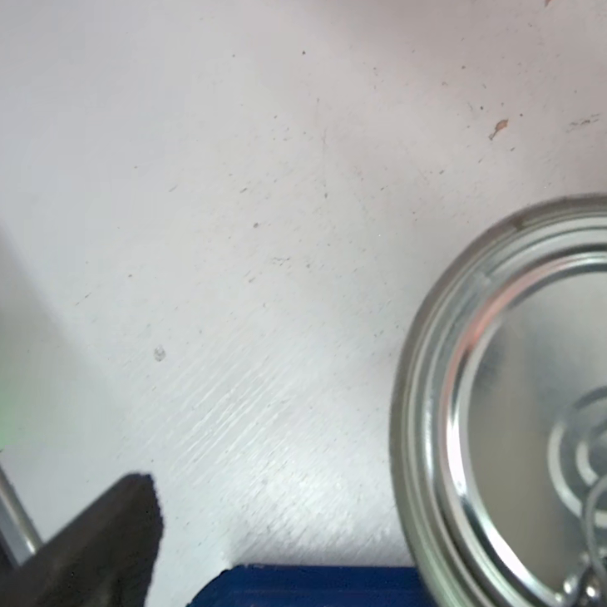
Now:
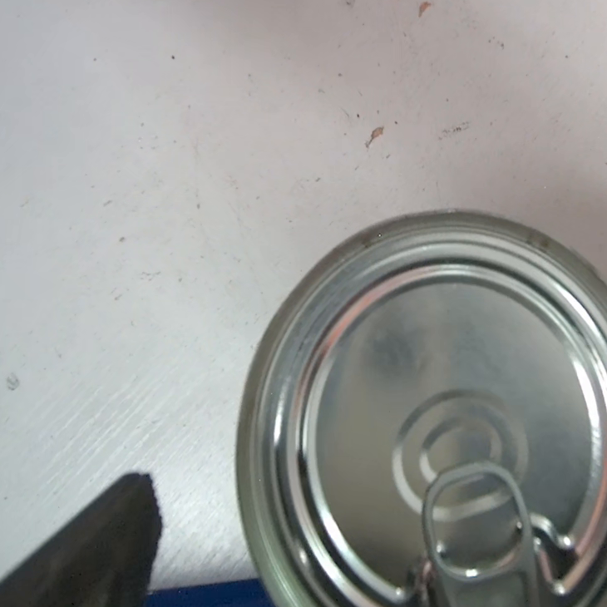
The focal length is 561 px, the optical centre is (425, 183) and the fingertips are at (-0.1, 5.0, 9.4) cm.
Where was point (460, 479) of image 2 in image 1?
out of view
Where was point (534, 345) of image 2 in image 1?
out of view
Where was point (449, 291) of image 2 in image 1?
out of view
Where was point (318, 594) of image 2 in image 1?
[475, 592]
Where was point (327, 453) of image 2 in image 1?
[479, 444]
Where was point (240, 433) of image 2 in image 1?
[393, 415]
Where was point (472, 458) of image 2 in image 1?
out of view
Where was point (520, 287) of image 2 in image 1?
out of view
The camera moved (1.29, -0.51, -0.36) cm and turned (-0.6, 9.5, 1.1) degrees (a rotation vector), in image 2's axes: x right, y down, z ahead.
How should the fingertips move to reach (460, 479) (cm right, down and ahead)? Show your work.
Same point in image 1: out of view, so can't triangulate
Estimated depth ≈ 11.1 cm
Right of the camera ≈ 0.7 cm
Down from the camera ≈ 5.5 cm
Offset = (right, down, depth) − fingertips = (0.7, 5.5, 11.1) − (-0.1, 5.0, 9.4) = (0.8, 0.5, 1.7) cm
Between the fingers? maybe
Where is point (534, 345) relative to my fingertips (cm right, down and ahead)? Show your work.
Same point in image 1: out of view, so can't triangulate
Estimated depth ≈ 11.8 cm
Right of the camera ≈ 2.3 cm
Down from the camera ≈ 3.2 cm
Offset = (right, down, depth) − fingertips = (2.3, 3.2, 11.8) − (-0.1, 5.0, 9.4) = (2.4, -1.8, 2.4) cm
Between the fingers? no
